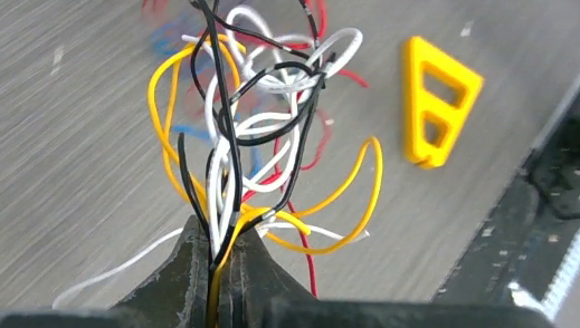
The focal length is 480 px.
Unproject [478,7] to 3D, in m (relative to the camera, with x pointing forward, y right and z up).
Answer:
(0.597, 0.219, 0.184)

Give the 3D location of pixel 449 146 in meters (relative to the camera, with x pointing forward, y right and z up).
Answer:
(0.503, 0.157, 0.017)

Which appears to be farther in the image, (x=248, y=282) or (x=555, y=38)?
(x=555, y=38)

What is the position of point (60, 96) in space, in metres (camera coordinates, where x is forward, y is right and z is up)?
(0.342, -0.171, 0.050)

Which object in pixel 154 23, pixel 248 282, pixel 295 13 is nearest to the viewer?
pixel 248 282

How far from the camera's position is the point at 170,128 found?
38.0 cm

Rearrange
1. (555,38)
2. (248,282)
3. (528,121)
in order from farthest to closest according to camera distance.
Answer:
(555,38) > (528,121) > (248,282)

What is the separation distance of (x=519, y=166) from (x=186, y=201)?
0.39 m

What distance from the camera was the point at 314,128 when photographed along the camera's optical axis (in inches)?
17.59

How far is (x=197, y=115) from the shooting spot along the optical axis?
0.40 m

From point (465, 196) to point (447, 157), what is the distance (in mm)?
44

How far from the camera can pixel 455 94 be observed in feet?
1.78

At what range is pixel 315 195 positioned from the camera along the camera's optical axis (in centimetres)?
43.3

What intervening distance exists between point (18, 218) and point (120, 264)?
7.8 cm

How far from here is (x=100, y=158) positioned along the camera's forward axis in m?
0.35

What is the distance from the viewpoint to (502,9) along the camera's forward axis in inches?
24.32

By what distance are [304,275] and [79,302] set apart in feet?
0.60

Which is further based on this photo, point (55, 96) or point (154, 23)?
point (154, 23)

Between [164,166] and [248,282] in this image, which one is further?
[164,166]

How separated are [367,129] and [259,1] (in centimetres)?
15.8

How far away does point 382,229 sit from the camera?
1.512 feet

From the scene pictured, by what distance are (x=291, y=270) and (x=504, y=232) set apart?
260mm

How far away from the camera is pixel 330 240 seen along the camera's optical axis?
431 millimetres
